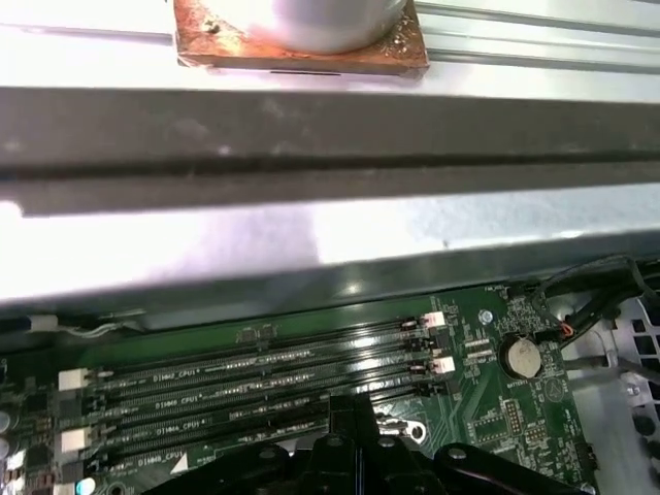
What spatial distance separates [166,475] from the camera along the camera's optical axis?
0.158m

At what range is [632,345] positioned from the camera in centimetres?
24.8

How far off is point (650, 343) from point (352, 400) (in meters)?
0.206

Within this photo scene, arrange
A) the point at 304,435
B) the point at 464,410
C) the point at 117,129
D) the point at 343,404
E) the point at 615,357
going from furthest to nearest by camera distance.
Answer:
the point at 615,357 > the point at 464,410 > the point at 304,435 > the point at 343,404 > the point at 117,129

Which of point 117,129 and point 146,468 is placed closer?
point 117,129

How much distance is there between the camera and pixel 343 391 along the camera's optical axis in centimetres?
18.3

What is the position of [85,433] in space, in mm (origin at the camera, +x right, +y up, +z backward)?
(-83, -62, -139)

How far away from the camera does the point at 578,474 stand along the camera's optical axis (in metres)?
0.207

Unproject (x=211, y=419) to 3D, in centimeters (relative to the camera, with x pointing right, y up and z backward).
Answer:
(-4.7, -6.8, -16.6)

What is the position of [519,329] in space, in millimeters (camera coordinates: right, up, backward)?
(103, -42, -219)

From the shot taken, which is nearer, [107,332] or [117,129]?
[117,129]

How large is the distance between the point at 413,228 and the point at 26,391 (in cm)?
17.3

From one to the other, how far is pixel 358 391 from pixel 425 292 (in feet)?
0.196

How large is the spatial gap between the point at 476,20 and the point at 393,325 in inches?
9.51

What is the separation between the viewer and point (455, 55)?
0.283 meters

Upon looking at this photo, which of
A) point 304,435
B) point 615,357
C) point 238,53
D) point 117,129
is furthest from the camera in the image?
point 615,357

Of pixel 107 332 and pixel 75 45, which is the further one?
pixel 75 45

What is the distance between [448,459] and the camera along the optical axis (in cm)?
9.6

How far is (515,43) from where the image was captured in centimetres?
30.2

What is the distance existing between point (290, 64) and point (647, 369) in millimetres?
276

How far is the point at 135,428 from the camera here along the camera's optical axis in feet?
0.511

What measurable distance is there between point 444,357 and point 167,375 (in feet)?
0.391

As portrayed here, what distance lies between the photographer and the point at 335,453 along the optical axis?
0.323 ft
